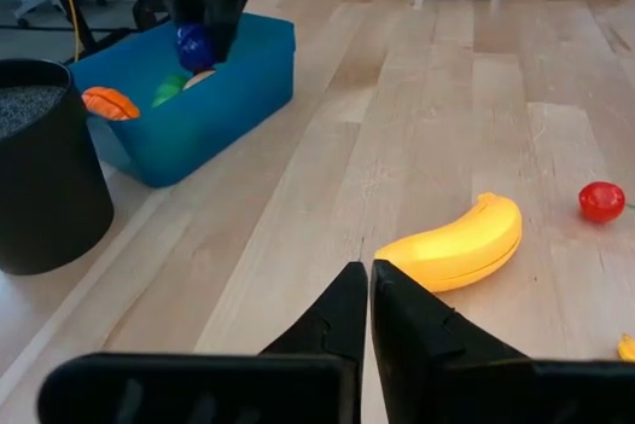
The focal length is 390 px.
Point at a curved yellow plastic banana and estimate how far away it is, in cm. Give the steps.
Position in the image: (452, 255)
Endpoints: (443, 226), (473, 282)
Size in pixels = sqrt((473 - 443)**2 + (282 - 226)**2) = 64 px
True size ~ 3.4 cm
Depth = focal length * true size / size in pixels = 390 * 3.4 / 64 = 20.7 cm
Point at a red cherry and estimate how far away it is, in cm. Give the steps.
Position in the image: (603, 197)
Endpoints: (601, 181), (601, 222)
Size in pixels = 222 - 181 = 41 px
True size ~ 2.6 cm
Depth = focal length * true size / size in pixels = 390 * 2.6 / 41 = 24.7 cm
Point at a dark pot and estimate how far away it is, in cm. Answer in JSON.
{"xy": [23, 197], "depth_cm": 20.9}
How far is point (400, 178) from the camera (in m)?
0.293
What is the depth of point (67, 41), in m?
2.856
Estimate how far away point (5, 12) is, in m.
3.454
